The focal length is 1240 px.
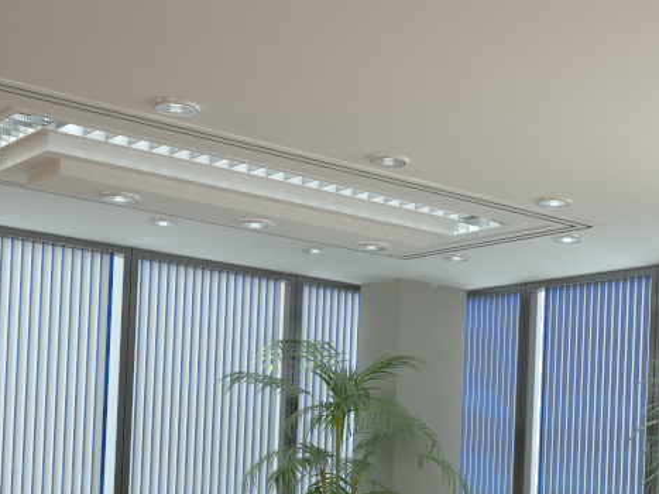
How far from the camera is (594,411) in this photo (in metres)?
10.4

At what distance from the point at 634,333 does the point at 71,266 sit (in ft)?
15.1

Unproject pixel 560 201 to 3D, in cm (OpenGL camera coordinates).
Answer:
(145, 29, -788)

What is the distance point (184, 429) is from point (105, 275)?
144 cm

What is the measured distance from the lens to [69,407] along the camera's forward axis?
10102 mm

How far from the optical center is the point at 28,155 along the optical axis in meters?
7.30

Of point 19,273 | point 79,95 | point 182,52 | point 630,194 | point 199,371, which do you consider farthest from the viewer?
point 199,371

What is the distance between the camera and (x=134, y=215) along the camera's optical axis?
919 cm

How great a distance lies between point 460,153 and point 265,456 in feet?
16.2

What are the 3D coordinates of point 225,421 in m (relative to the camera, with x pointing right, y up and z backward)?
(-0.92, -1.52, -10.90)

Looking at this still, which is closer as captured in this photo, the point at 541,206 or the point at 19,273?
the point at 541,206

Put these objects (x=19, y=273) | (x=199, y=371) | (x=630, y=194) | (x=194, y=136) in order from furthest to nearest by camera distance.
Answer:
(x=199, y=371)
(x=19, y=273)
(x=630, y=194)
(x=194, y=136)

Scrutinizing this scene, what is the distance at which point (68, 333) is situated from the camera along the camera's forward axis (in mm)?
10243

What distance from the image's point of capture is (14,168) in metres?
7.56

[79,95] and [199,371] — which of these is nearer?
[79,95]

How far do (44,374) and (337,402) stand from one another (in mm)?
2343

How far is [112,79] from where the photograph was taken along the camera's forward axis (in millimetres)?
6124

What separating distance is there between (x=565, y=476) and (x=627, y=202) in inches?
135

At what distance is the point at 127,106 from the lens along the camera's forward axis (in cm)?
654

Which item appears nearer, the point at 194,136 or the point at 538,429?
the point at 194,136

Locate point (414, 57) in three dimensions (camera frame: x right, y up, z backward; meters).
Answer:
(0.37, 0.80, -5.52)

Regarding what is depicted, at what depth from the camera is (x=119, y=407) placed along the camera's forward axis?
10231 mm

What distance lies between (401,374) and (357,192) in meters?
3.36
